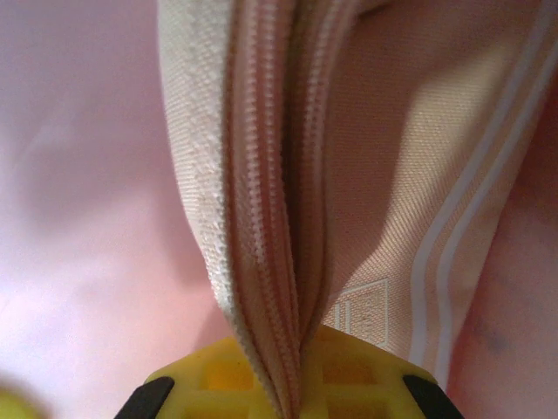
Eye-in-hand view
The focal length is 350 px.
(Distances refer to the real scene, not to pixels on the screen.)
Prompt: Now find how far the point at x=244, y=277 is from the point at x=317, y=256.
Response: 2 cm.

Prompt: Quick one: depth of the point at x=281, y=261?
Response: 7 cm.

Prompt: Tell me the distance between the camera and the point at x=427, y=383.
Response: 6 cm.

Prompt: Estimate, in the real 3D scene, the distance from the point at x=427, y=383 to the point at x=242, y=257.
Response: 4 cm.

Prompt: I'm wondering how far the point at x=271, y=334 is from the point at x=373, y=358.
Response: 2 cm.

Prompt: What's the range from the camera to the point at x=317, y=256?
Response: 8 cm.

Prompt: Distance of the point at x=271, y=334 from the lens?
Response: 7 cm.

